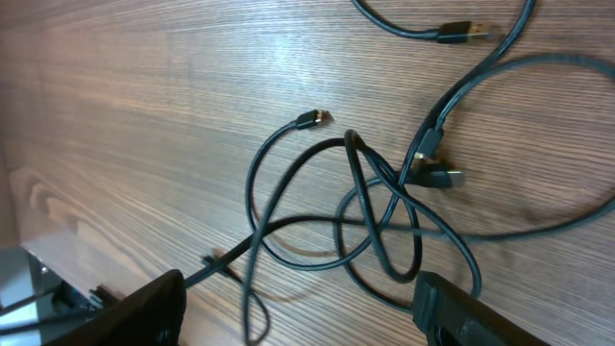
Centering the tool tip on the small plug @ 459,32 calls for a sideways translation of 10 cm to the right.
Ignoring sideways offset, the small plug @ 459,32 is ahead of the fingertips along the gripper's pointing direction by 16 cm.
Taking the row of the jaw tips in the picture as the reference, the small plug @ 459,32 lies above it.
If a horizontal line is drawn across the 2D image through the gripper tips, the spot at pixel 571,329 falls below it.
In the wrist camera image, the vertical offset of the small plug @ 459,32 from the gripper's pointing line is 7 cm up.
